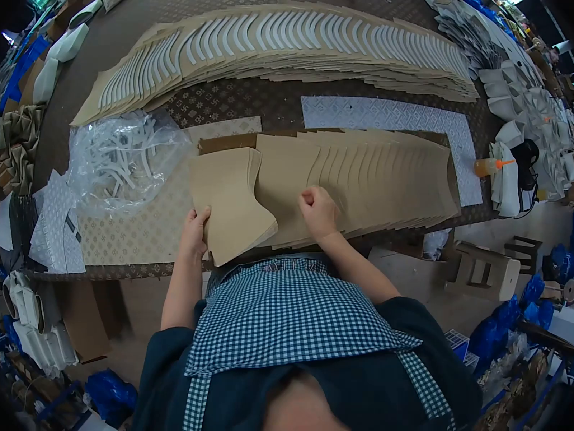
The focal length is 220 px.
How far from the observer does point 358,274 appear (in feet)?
1.341

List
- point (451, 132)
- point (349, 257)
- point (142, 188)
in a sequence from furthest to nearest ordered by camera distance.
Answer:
point (451, 132)
point (142, 188)
point (349, 257)

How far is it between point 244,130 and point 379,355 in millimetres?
570

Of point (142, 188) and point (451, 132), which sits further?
point (451, 132)

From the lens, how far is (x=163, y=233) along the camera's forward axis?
0.536 m

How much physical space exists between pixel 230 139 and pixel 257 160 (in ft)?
0.320

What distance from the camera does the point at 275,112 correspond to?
0.559m

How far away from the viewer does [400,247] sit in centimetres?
125.1

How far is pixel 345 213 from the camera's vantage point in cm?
55.5

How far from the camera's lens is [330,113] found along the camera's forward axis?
1.869ft

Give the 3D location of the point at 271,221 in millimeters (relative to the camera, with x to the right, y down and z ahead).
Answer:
(-32, 12, 445)

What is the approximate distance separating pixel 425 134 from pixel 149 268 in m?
0.965

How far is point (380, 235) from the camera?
1.907 feet

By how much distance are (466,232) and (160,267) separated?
203.0 centimetres

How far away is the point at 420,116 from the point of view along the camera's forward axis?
1.928 feet

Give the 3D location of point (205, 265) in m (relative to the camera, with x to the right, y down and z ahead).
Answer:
(-0.217, 0.134, 0.550)

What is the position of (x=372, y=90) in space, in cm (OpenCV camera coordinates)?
(27.2, -39.4, 57.7)

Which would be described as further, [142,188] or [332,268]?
[142,188]

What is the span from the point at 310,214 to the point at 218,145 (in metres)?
0.304

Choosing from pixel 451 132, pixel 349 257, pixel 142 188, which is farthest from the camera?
pixel 451 132

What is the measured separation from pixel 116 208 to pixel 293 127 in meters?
0.575

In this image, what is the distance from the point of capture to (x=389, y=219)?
1.830 feet
